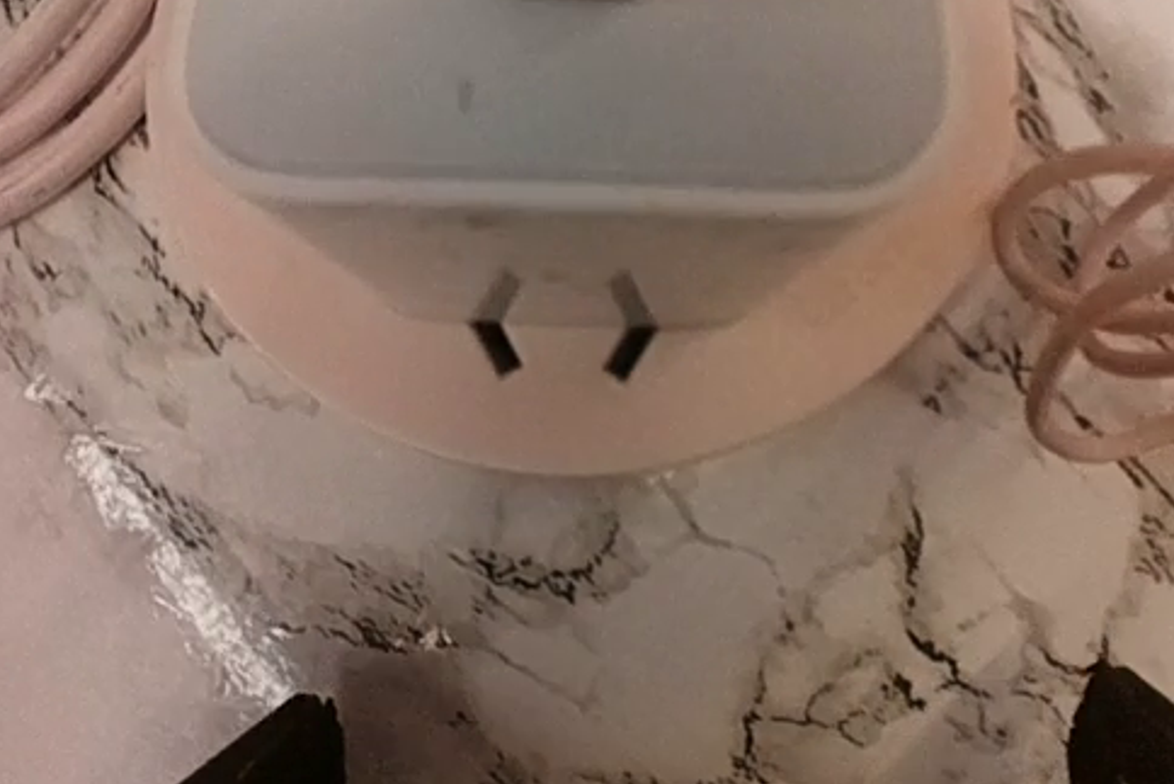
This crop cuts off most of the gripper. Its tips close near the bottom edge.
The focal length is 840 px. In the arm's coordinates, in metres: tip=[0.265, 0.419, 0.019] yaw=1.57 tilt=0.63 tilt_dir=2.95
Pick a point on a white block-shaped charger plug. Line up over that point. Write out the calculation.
White block-shaped charger plug: pixel (563, 18)
Where the gripper would land: (688, 728)
Offset right in the image: about -0.015 m
Offset up in the image: about 0.058 m
Image right, in the arm's axes = (cos(yaw), sin(yaw)) = (cos(1.57), sin(1.57)) = (0.001, 1.000)
Image up, in the arm's axes = (-sin(yaw), cos(yaw)) = (-1.000, 0.001)
Move = offset right * image right + offset up * image up = -0.015 * (0.001, 1.000) + 0.058 * (-1.000, 0.001) = (-0.058, -0.015) m
Goal = tip + move = (0.265, 0.419) + (-0.058, -0.015) = (0.207, 0.404) m
Distance to move = sqrt((-0.058)^2 + (-0.015)^2) = 0.060 m
Lined up before moving (within 0.02 m)? 0.060 >= 0.02, so no
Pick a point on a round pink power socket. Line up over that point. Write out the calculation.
Round pink power socket: pixel (915, 273)
Where the gripper would land: (688, 728)
Offset right in the image: about 0.020 m
Offset up in the image: about 0.055 m
Image right, in the arm's axes = (cos(yaw), sin(yaw)) = (cos(1.57), sin(1.57)) = (0.001, 1.000)
Image up, in the arm's axes = (-sin(yaw), cos(yaw)) = (-1.000, 0.001)
Move = offset right * image right + offset up * image up = 0.020 * (0.001, 1.000) + 0.055 * (-1.000, 0.001) = (-0.055, 0.020) m
Goal = tip + move = (0.265, 0.419) + (-0.055, 0.020) = (0.210, 0.439) m
Distance to move = sqrt((-0.055)^2 + 0.020^2) = 0.059 m
Lined up before moving (within 0.02 m)? 0.059 >= 0.02, so no
